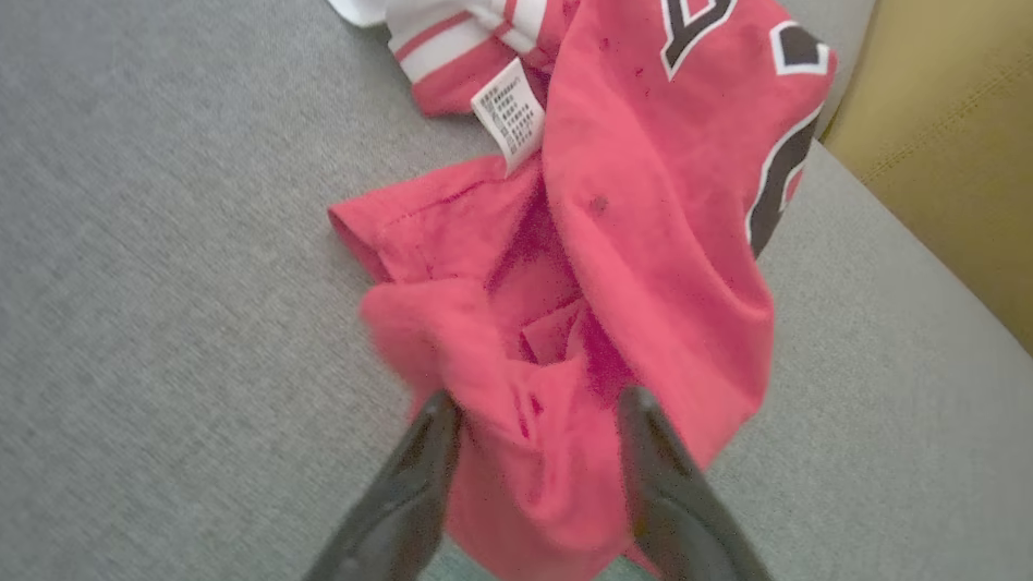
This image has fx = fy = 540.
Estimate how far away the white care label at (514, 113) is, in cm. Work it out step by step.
Actual size ≈ 2.1 cm
Edges: (487, 131), (537, 100)
Size in the image = √((537 - 487)² + (131 - 100)²) = 59 px
Distance = focal length · actual size / size in the image = 540 · 2.1 / 59 = 19.2 cm
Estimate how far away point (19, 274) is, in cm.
14.0
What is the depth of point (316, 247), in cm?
16.9
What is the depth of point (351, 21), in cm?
20.4
